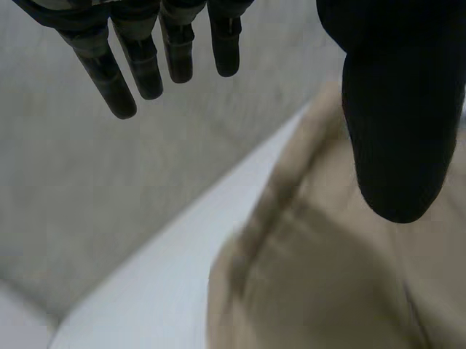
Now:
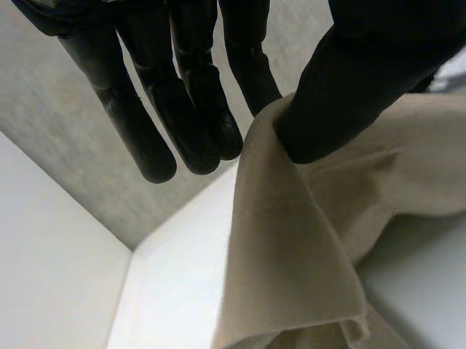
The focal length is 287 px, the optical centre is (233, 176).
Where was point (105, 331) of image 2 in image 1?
out of view
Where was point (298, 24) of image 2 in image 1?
[251, 57]
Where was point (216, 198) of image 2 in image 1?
[160, 258]
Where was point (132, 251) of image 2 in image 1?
[58, 325]
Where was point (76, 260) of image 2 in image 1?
out of view
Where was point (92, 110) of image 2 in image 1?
[1, 155]
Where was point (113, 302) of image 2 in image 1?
out of view
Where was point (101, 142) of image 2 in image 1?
[13, 194]
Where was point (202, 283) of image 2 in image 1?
out of view
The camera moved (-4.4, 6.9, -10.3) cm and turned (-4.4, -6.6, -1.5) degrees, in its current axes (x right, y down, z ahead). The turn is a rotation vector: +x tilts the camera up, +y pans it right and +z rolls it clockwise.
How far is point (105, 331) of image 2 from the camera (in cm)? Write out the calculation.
Match in image 1: out of view, so can't triangulate
Depth ≈ 56.0 cm
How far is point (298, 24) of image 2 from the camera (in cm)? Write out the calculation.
Match in image 1: (251, 57)
Lens distortion: small
Corrected for the turn = (251, 57) rotated by (4.4, 6.6, 1.5) degrees = (289, 29)
Shift in x = 289 - 298 = -9 px, too small to triangulate
Depth ≈ 77.9 cm
